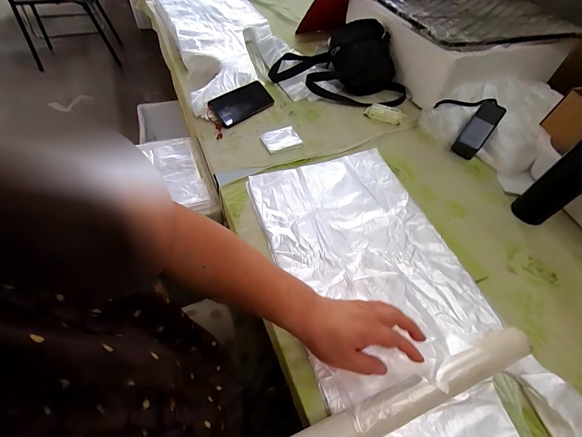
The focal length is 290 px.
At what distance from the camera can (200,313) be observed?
522 mm

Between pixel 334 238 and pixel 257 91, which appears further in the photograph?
pixel 257 91

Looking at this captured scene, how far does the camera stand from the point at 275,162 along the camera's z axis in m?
0.64

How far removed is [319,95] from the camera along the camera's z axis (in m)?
0.80

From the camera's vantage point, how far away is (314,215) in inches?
21.32

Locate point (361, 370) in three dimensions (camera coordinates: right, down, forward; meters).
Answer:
(0.083, 0.180, 0.337)

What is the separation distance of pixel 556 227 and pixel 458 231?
19.5 cm

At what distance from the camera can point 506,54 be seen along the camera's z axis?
69.9cm

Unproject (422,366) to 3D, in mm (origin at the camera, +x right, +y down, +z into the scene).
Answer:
(169, 189, 366)

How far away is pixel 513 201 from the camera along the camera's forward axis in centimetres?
60.0

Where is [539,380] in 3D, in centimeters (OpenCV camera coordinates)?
(33.1, 21.5, 38.0)

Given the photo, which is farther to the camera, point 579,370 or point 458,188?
point 458,188

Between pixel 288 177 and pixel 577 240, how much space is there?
1.867 ft

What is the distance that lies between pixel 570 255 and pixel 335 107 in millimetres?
597

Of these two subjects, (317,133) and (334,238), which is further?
(317,133)

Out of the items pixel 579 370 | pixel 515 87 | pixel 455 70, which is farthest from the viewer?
pixel 515 87

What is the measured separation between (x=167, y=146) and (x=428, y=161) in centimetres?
62.2

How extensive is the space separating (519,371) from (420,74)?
687 millimetres

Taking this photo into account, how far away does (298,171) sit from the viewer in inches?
24.12

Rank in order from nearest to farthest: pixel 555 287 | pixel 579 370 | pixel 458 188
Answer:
pixel 579 370 < pixel 555 287 < pixel 458 188

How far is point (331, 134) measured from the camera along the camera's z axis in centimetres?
70.8

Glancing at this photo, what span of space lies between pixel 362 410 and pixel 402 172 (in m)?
0.47

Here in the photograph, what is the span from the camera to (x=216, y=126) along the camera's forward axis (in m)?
0.71
